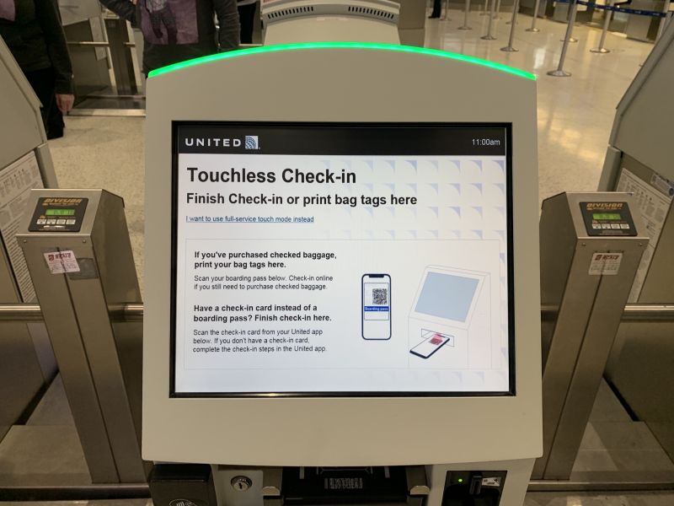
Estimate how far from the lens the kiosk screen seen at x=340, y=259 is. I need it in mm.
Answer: 877
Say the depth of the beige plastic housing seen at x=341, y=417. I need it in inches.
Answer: 34
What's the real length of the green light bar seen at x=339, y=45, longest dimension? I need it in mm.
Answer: 413
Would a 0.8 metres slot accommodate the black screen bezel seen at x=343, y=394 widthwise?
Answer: Yep.
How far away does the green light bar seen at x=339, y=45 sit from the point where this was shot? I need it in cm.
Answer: 85
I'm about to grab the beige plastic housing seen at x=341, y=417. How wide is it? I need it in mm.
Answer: 430
